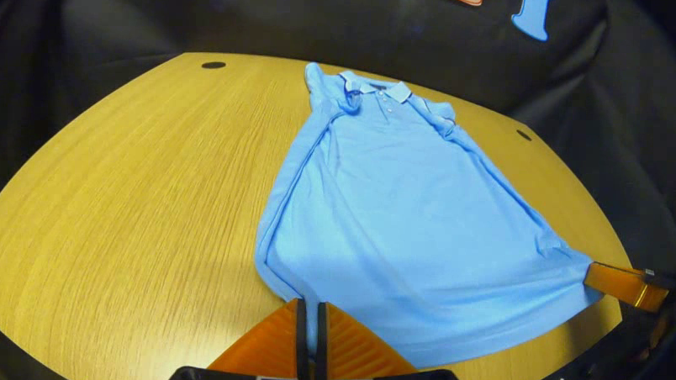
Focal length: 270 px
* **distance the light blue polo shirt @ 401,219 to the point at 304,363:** 17.8 centimeters
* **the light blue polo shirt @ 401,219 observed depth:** 23.8 centimeters
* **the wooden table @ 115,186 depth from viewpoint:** 18.5 centimeters
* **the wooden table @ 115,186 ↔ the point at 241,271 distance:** 15.6 centimeters
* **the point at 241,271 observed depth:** 16.6 centimeters
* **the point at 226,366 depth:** 7.2 centimeters
